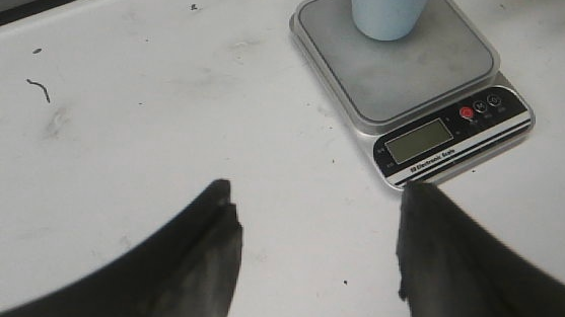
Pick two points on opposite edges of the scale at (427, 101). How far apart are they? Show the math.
Real size ≈ 14.5 cm
Edges: (342, 114), (477, 30)
Apparent size = sqrt((477 - 342)^2 + (114 - 30)^2) = 159 px
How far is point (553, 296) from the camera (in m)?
0.074
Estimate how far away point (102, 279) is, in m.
0.077
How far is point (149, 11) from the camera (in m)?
0.492
